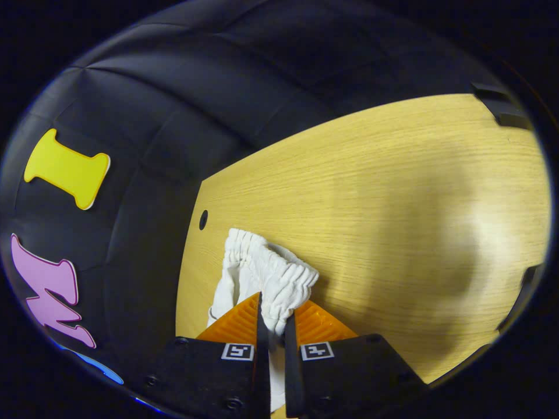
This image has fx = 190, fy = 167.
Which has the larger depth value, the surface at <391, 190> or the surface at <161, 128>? The surface at <161, 128>
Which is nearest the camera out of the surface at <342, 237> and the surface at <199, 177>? The surface at <342, 237>
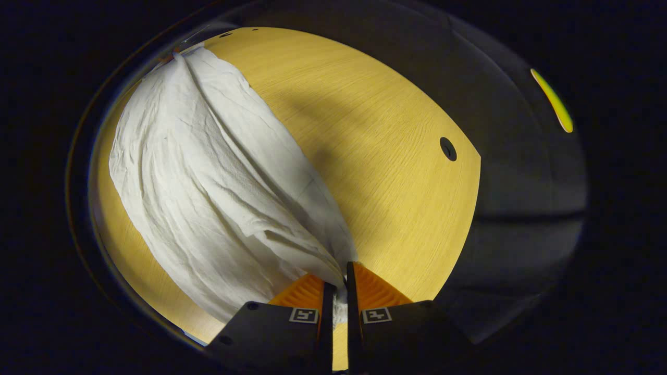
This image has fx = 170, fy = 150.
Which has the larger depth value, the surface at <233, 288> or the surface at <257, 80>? The surface at <257, 80>
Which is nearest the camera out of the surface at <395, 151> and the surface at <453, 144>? The surface at <395, 151>
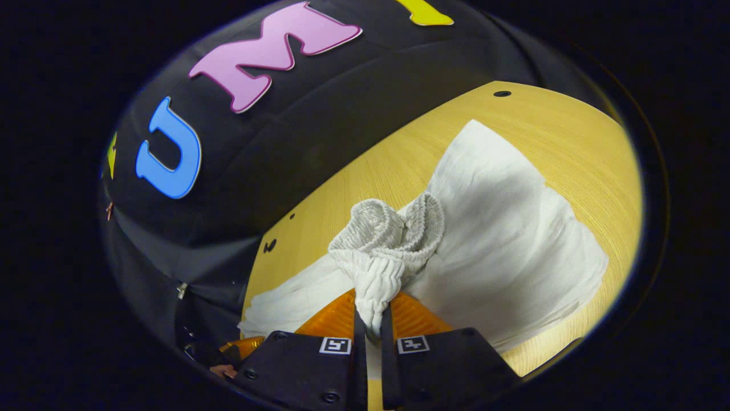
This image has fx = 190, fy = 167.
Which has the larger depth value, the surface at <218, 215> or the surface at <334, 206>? The surface at <218, 215>
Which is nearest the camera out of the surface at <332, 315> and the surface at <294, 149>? The surface at <332, 315>
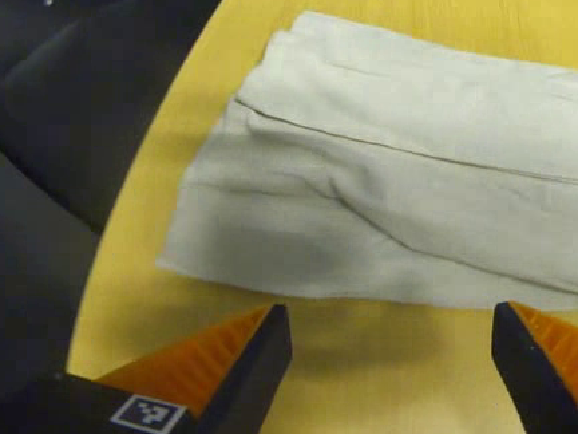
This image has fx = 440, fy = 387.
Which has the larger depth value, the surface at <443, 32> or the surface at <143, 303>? The surface at <443, 32>
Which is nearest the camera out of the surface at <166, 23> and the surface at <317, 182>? The surface at <317, 182>
